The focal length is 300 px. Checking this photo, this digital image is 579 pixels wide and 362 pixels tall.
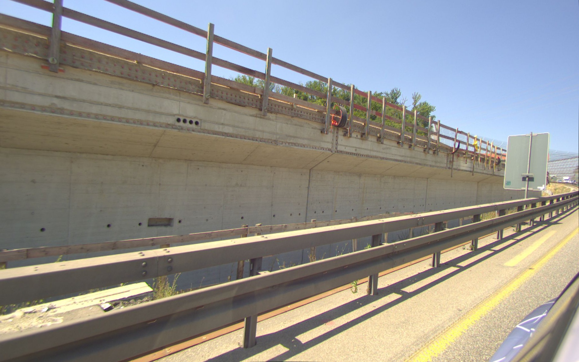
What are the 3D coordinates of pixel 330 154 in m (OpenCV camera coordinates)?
(1.51, -0.73, 10.02)

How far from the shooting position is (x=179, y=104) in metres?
6.38

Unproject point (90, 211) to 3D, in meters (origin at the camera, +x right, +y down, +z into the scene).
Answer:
(-4.07, 0.68, 6.25)

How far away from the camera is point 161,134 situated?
20.9 ft

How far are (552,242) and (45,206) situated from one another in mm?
11270

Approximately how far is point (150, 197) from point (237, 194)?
2402mm

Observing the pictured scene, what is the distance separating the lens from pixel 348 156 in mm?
10624

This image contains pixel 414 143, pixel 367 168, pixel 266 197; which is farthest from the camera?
pixel 414 143

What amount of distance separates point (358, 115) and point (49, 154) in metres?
8.65

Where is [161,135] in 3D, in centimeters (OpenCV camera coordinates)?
(-266, -86, 641)

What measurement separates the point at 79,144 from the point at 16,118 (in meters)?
1.14

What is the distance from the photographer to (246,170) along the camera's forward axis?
28.9 ft

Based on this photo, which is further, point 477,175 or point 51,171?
point 477,175

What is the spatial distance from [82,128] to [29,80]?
3.35 feet

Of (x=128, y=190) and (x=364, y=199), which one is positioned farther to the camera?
(x=364, y=199)

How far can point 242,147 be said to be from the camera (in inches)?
309

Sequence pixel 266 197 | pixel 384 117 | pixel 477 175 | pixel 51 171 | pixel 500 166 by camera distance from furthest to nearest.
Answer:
pixel 500 166 → pixel 477 175 → pixel 384 117 → pixel 266 197 → pixel 51 171

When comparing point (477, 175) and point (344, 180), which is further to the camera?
point (477, 175)

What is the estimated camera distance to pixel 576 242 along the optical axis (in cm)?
731

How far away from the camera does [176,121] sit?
21.0ft

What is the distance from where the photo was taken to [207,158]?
25.9 feet

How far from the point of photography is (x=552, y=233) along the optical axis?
8.59 meters

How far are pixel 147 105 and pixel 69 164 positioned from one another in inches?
76.5
